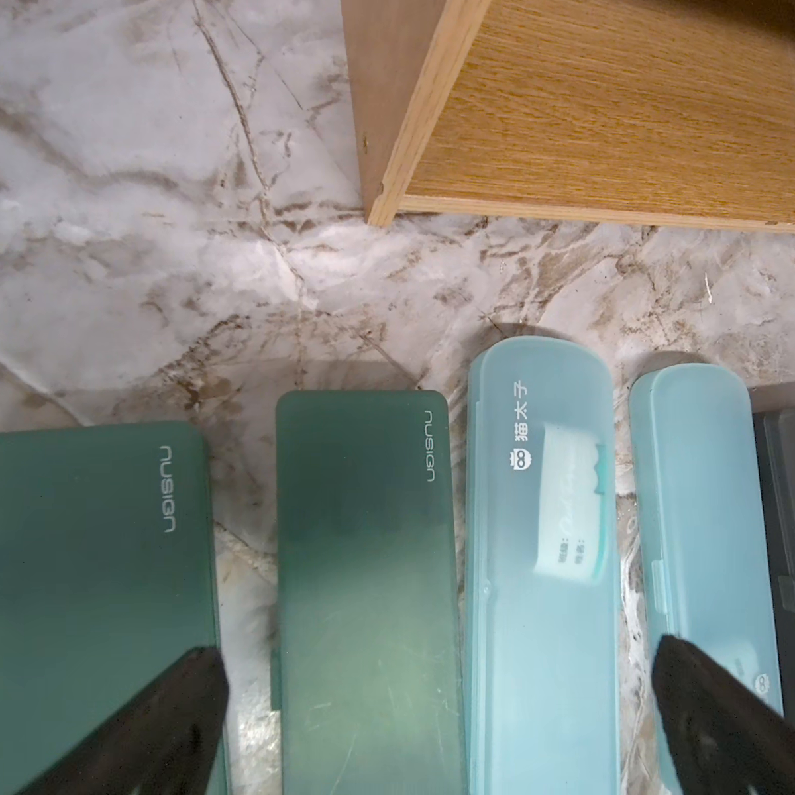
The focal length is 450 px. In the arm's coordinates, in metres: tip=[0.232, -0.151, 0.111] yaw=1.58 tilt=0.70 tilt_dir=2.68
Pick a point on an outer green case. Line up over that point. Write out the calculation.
Outer green case: pixel (370, 652)
Going straight down, the gripper lands at: (367, 586)
Gap right in the picture ≈ 0.002 m
Gap up in the picture ≈ -0.022 m
Picture right, in the arm's axes = (cos(yaw), sin(yaw)) = (cos(1.58), sin(1.58)) = (-0.009, 1.000)
Picture up, in the arm's axes = (-sin(yaw), cos(yaw)) = (-1.000, -0.009)
Move = gap right · picture right + gap up · picture up = 0.002 · (-0.009, 1.000) + (-0.022) · (-1.000, -0.009) = (0.022, 0.002) m
Target = tip + move = (0.232, -0.151) + (0.022, 0.002) = (0.254, -0.149) m
Length of the move = √(0.022² + 0.002²) = 0.022 m
Already lined up (within 0.02 m)? 0.022 ≥ 0.02, so no
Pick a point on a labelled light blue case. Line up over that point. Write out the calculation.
Labelled light blue case: pixel (701, 525)
Going straight down, the gripper lands at: (367, 586)
Gap right in the picture ≈ 0.180 m
Gap up in the picture ≈ 0.014 m
Picture right, in the arm's axes = (cos(yaw), sin(yaw)) = (cos(1.58), sin(1.58)) = (-0.009, 1.000)
Picture up, in the arm's axes = (-sin(yaw), cos(yaw)) = (-1.000, -0.009)
Move = gap right · picture right + gap up · picture up = 0.180 · (-0.009, 1.000) + 0.014 · (-1.000, -0.009) = (-0.016, 0.180) m
Target = tip + move = (0.232, -0.151) + (-0.016, 0.180) = (0.216, 0.029) m
Length of the move = √((-0.016)² + 0.180²) = 0.181 m
Already lined up (within 0.02 m)? 0.181 ≥ 0.02, so no
